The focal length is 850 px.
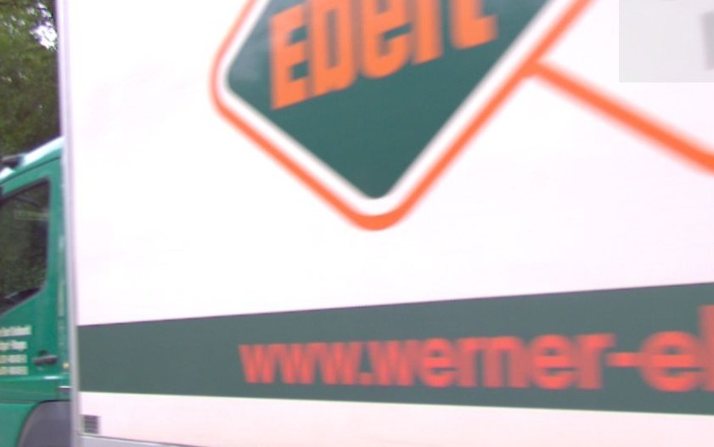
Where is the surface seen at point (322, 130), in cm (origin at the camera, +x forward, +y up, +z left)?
(277, 28, 11)

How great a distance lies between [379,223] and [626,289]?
78 cm

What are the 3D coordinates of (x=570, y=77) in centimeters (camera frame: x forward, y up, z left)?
(211, 35, -53)

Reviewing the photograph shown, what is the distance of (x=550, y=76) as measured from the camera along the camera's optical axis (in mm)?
2162

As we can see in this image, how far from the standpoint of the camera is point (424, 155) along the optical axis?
252cm

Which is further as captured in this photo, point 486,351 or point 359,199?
point 359,199

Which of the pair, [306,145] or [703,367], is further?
[306,145]

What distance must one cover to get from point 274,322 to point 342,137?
25.9 inches

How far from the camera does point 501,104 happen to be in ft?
7.44

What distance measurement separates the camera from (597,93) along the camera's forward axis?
207cm

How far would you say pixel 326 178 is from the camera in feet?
8.93

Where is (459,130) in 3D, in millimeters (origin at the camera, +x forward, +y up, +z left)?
(2424, 251, -295)

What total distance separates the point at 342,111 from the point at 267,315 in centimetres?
73

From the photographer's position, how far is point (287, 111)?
293 centimetres

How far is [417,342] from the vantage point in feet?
7.91

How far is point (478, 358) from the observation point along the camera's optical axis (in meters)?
2.21

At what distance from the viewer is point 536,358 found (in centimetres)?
211

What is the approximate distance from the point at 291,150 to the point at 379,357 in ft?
2.65

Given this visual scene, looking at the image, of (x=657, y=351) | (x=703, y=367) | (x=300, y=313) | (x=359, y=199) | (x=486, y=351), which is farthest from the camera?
(x=300, y=313)

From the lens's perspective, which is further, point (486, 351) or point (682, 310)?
point (486, 351)

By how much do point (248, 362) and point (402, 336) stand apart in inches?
30.0

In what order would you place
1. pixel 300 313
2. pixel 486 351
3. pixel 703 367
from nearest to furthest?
pixel 703 367 → pixel 486 351 → pixel 300 313

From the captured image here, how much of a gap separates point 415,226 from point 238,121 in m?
0.93
